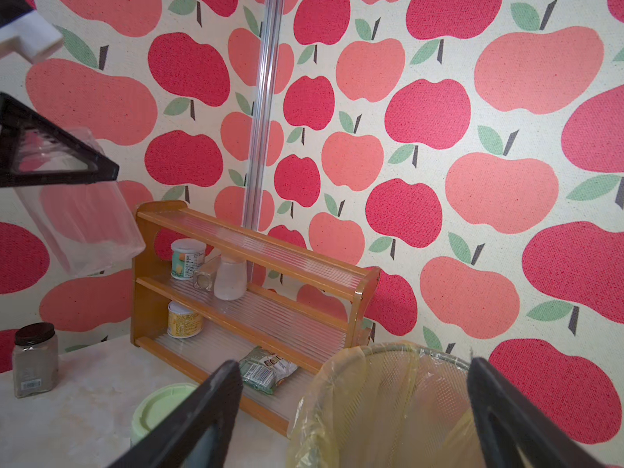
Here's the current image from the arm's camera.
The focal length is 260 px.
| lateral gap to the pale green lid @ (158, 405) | 25.5 centimetres to the left |
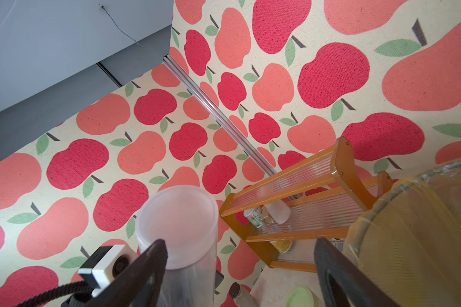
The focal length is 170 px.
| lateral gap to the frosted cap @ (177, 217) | 4.1 centimetres to the left |
